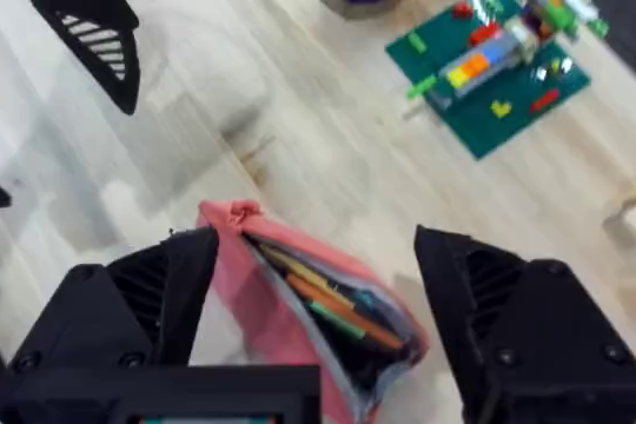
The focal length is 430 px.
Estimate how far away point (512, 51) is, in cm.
40.2
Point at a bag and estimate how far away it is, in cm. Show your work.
Pixel: (362, 323)
Opposite edges: (199, 214), (393, 381)
Size in the image = sqrt((393 - 199)**2 + (381 - 214)**2) = 256 px
True size ~ 21.3 cm
Distance = focal length * true size / size in the image = 430 * 21.3 / 256 = 35.8 cm
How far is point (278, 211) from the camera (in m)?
0.433
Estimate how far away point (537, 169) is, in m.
0.442
